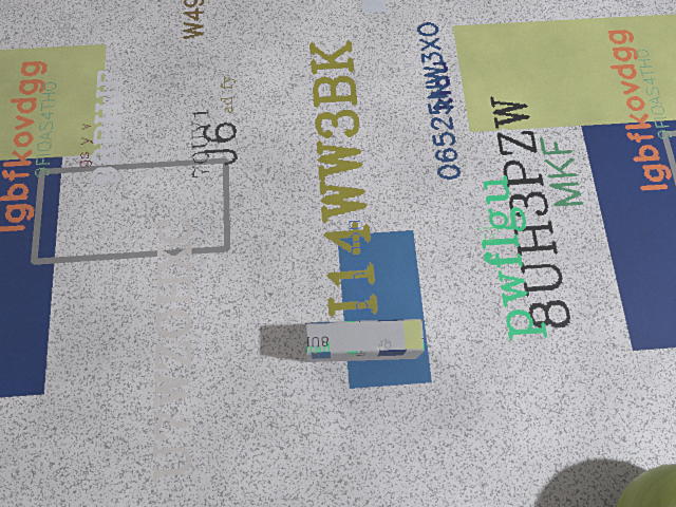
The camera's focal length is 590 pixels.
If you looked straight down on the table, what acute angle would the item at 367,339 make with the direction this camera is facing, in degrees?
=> Approx. 86°.
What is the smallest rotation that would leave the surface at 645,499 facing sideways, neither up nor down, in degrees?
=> Approx. 20°.
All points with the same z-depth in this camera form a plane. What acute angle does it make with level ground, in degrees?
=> Approx. 18°.
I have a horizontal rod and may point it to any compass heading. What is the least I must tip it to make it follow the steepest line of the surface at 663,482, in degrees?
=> Approx. 67°.
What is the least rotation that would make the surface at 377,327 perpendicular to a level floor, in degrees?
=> Approx. 90°.
